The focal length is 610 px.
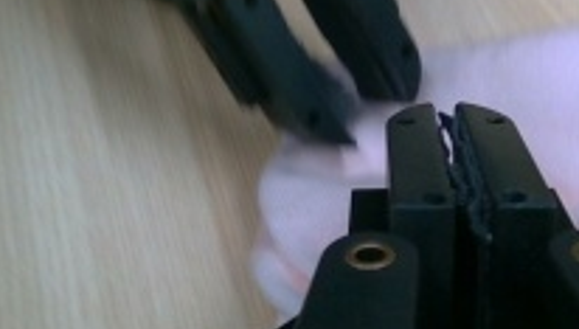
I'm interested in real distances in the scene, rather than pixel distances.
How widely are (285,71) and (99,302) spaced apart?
65mm

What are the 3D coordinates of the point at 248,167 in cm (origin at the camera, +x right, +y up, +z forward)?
(-0.9, 0.0, 15.3)

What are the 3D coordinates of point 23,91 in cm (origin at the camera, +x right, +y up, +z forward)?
(-6.6, 1.9, 16.7)

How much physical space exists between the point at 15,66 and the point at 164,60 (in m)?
0.038

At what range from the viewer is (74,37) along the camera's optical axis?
0.566 feet

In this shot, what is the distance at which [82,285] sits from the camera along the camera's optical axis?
145 mm

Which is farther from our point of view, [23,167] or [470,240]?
[23,167]

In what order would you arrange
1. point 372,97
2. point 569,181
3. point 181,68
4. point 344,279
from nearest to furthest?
1. point 344,279
2. point 569,181
3. point 372,97
4. point 181,68

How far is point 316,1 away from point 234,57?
0.074 feet

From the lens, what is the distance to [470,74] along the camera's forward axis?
0.434ft

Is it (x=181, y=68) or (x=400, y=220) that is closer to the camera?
(x=400, y=220)

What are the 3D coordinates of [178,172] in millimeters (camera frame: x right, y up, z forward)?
(-26, -2, 154)

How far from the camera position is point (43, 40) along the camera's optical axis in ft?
0.567

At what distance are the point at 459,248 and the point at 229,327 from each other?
0.079 m

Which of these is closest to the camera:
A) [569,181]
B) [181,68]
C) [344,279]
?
[344,279]

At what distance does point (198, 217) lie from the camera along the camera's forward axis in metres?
0.149

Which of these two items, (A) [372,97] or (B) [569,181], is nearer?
(B) [569,181]

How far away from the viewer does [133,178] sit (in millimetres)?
154

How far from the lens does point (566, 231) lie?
59 mm

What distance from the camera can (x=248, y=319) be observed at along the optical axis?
13.7 cm

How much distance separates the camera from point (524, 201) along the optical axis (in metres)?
0.061

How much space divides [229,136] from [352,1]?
4.9 cm
